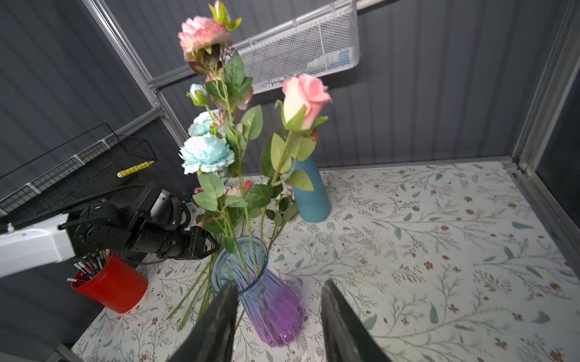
Where is the pink rose seen at (306, 94) left-right relative to the gripper fingers, and how far? (Unit: mm) A rough figure will do. Answer: right 31 mm
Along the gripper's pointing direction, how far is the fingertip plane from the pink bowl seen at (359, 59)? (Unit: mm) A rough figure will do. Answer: I can't see the pink bowl here.
